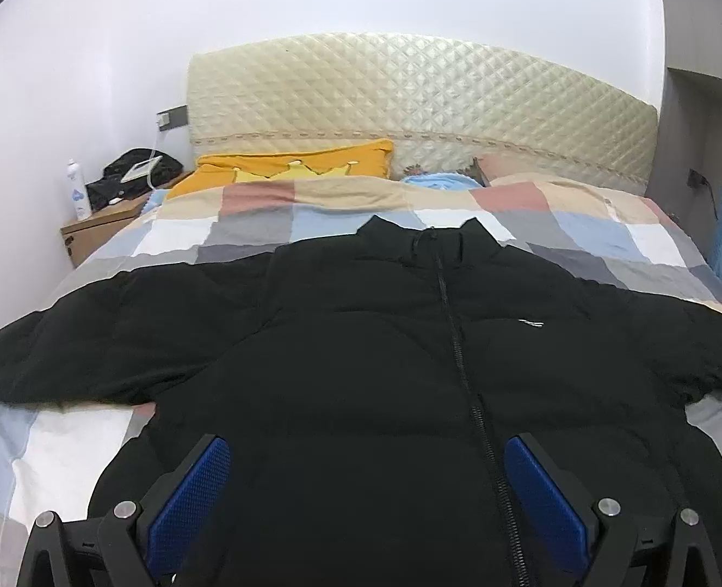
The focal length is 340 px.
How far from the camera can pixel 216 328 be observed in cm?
32.4

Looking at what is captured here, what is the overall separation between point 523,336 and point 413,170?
0.827 metres

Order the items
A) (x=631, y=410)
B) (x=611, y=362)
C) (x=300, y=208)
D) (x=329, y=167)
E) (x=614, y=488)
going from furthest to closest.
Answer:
(x=329, y=167), (x=300, y=208), (x=611, y=362), (x=631, y=410), (x=614, y=488)

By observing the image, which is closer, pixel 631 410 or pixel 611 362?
pixel 631 410

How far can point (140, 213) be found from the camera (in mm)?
843

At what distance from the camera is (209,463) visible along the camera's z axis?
88 millimetres

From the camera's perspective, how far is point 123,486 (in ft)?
0.520

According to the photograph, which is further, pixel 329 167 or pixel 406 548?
pixel 329 167

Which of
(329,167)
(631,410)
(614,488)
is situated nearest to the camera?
(614,488)

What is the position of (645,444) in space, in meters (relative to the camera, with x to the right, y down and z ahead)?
(0.253, 0.122, 0.192)

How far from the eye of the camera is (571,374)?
0.264 m

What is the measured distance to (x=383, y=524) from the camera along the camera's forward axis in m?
0.157

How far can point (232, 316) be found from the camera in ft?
1.118

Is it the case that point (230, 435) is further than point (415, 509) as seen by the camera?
Yes

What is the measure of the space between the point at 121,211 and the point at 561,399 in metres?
1.149

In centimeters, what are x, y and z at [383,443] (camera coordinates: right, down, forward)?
(1.5, 10.2, 21.2)

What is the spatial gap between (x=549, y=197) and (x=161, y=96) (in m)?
1.376

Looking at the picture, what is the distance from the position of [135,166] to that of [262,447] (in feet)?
4.246

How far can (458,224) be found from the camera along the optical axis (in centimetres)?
66.2

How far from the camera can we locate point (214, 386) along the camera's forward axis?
263 millimetres

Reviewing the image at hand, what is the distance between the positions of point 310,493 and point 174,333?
0.736 ft

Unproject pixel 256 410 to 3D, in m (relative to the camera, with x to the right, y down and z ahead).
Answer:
(-0.083, 0.089, 0.241)

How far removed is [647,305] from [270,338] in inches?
19.76
